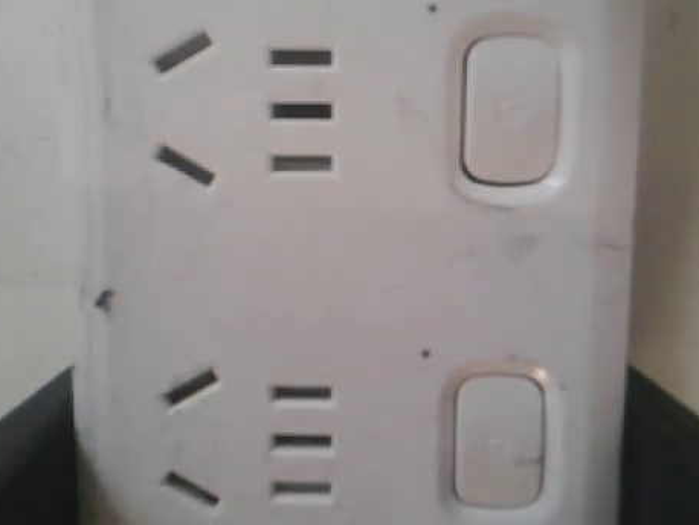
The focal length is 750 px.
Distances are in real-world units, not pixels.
The distance separating the spot at pixel (275, 472) and the spot at pixel (502, 98) is roughly 52 mm.
In this image, the depth of the spot at pixel (478, 156) is roughly 85 mm.
The spot at pixel (12, 197) has a depth from the camera of 119 mm.
The distance of the spot at pixel (235, 278) from the spot at pixel (12, 197) is about 51 mm.
